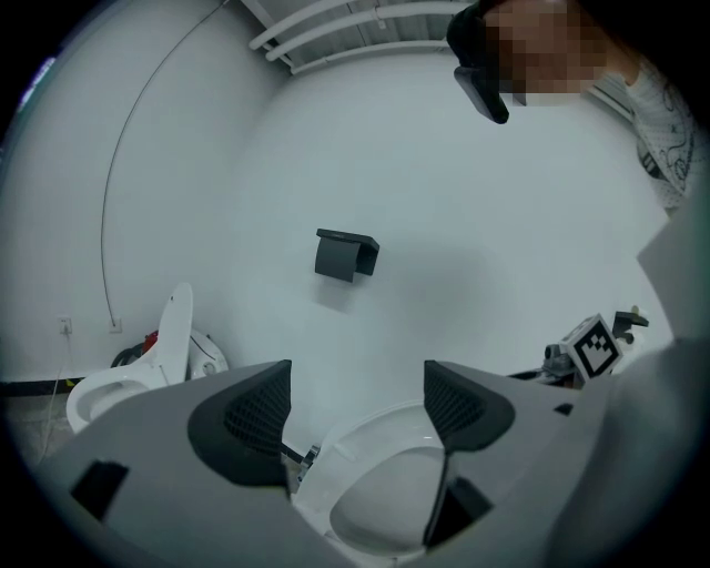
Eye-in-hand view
Range to the black holder at (346,255), in millimetres?
444
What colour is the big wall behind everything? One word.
White
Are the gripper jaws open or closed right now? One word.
Open
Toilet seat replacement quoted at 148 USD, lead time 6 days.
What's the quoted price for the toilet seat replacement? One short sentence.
The toilet seat replacement is quoted at 148 USD.
Which is the closer of the two, the spot at pixel (442,254) or the spot at pixel (302,396)?
spot at pixel (442,254)
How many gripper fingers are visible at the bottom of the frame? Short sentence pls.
There are two gripper fingers visible.
